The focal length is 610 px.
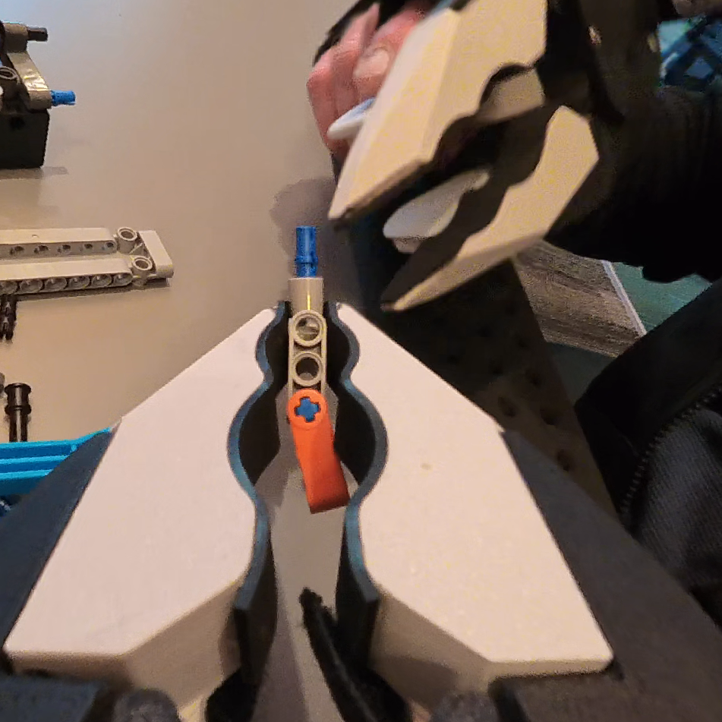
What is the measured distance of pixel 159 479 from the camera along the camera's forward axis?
8.3 cm

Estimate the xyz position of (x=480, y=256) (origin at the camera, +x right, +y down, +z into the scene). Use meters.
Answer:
(0.032, -0.029, 0.178)

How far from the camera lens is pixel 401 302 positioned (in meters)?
0.163

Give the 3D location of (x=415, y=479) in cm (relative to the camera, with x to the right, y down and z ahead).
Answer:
(0.7, 1.7, 8.7)

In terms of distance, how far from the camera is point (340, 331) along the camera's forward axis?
122 mm

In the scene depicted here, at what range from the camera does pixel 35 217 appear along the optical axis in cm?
22.1

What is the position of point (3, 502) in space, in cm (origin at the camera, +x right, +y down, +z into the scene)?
(-9.6, 3.8, 15.3)

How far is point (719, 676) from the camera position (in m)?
0.065

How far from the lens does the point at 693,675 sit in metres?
0.064

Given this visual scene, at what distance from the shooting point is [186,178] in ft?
0.914

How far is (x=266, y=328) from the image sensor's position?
12.1cm

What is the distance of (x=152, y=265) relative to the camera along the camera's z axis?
22.7 centimetres
